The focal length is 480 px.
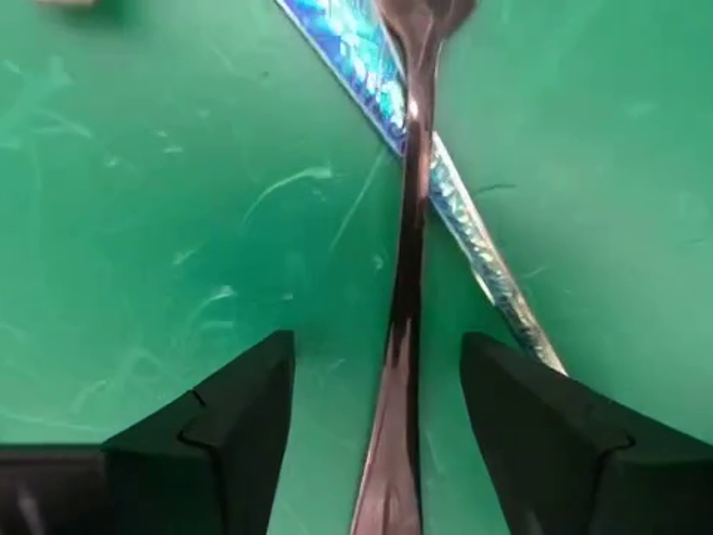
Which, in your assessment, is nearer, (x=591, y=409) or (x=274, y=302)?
(x=591, y=409)

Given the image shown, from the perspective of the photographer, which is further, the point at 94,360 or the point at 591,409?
the point at 94,360

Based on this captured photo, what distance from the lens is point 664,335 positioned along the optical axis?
0.118m

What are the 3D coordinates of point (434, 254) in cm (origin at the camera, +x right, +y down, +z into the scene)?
(1.8, -0.3, 11.1)

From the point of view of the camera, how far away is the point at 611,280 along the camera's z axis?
0.115m

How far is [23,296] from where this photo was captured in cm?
11.0

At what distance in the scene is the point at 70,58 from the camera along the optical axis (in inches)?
3.95

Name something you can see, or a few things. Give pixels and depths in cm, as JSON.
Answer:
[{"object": "iridescent blue fork", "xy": [358, 61], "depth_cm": 10.1}]

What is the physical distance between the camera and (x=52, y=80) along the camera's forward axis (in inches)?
3.97

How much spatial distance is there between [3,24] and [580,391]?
0.133 m

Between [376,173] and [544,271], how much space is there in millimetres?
45

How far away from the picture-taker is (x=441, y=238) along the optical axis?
110 millimetres

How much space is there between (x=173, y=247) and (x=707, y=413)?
0.136m

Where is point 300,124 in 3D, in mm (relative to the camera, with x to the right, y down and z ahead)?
(-12, -32, 105)

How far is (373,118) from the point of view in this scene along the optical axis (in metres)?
0.104

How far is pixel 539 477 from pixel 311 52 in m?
0.091

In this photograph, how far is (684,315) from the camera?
0.117 meters

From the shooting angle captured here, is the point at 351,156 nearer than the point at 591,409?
No
